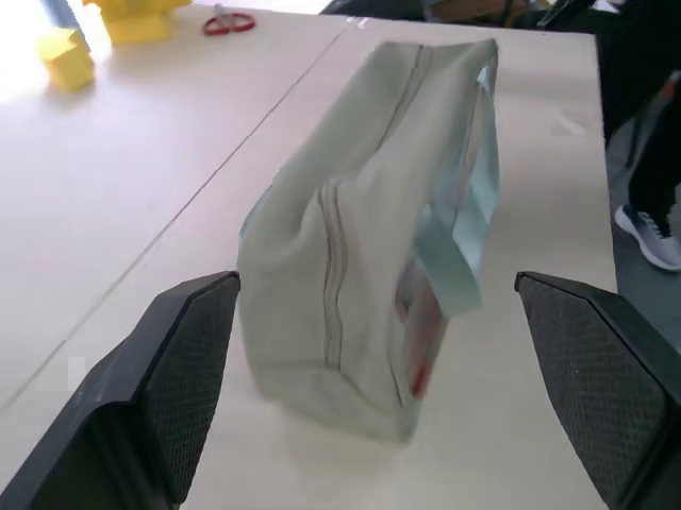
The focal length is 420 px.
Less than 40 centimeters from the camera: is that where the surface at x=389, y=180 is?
yes
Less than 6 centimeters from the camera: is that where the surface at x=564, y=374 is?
no
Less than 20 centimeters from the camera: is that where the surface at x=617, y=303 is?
yes
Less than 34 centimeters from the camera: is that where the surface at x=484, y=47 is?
yes
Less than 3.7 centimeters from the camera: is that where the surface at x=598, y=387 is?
no
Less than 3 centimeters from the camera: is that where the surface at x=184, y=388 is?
no
